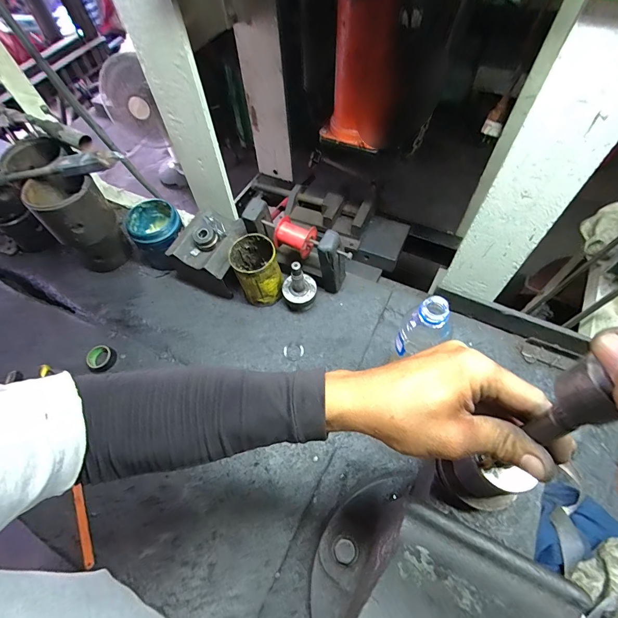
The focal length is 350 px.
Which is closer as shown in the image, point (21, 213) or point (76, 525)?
point (76, 525)

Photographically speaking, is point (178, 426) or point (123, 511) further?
point (123, 511)

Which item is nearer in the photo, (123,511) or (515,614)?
(515,614)

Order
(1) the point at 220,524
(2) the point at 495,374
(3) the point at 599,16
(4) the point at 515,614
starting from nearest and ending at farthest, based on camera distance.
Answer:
1. (2) the point at 495,374
2. (4) the point at 515,614
3. (3) the point at 599,16
4. (1) the point at 220,524

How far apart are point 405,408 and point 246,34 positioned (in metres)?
0.961

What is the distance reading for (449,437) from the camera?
0.732 feet

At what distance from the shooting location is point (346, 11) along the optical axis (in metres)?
0.539

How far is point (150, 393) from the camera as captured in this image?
269 mm

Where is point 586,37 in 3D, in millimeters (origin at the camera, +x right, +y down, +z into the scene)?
(281, -275, 353)

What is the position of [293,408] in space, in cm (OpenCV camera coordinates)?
(-1.1, 7.1, 25.0)

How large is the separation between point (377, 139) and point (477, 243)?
35.6cm

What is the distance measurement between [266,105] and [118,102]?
133.7 cm

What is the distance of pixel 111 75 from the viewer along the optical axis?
166.7cm

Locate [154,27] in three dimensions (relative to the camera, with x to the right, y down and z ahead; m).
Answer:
(-0.260, -0.473, 0.586)

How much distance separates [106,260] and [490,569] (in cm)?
72.7

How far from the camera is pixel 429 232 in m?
1.004

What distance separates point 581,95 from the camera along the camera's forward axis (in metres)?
0.392

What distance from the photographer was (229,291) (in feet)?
2.105

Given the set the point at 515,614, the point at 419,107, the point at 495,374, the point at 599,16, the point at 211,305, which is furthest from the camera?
the point at 419,107

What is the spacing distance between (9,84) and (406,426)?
79.2 cm

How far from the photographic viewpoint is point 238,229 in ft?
1.950

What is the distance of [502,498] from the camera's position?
1.033 ft

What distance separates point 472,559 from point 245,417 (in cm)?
21.9
